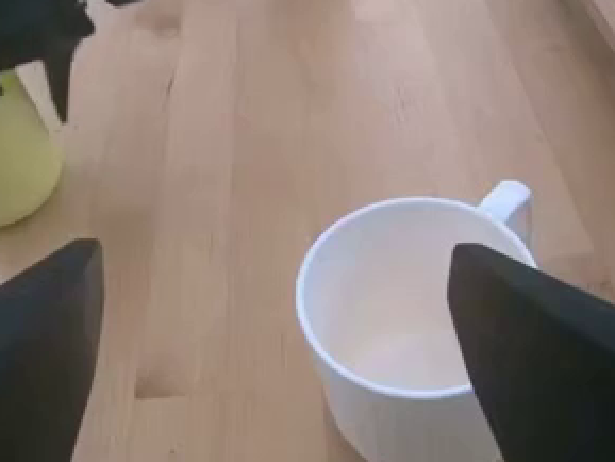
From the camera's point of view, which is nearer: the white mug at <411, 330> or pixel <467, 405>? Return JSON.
{"value": "pixel <467, 405>"}
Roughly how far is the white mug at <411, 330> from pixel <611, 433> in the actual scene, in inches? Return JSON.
{"value_in": 9.7}
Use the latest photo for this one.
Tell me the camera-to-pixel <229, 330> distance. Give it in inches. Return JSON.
{"value_in": 14.4}
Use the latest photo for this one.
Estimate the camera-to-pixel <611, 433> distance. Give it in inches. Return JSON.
{"value_in": 3.0}
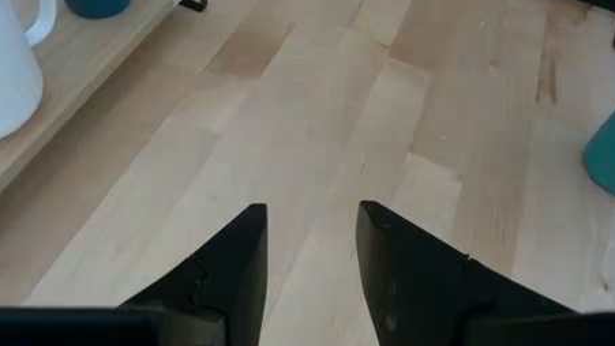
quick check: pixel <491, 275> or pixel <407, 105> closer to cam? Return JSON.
{"value": "pixel <491, 275>"}
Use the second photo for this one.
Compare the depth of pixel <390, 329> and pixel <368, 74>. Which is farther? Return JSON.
{"value": "pixel <368, 74>"}
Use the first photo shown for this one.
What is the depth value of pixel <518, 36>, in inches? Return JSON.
{"value_in": 18.8}
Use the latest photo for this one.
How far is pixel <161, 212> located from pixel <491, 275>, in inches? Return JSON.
{"value_in": 10.6}
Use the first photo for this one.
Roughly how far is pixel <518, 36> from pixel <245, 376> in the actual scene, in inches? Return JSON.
{"value_in": 11.7}
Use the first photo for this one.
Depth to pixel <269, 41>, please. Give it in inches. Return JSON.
{"value_in": 20.7}
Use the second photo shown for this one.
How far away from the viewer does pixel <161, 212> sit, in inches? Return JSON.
{"value_in": 12.1}
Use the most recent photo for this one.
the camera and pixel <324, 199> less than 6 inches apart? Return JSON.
{"value": false}
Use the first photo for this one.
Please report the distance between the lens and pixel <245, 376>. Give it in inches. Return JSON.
{"value_in": 13.7}
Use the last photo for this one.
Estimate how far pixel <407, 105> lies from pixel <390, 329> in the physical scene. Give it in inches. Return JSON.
{"value_in": 13.5}
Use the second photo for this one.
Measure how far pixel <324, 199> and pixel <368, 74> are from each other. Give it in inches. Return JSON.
{"value_in": 5.8}
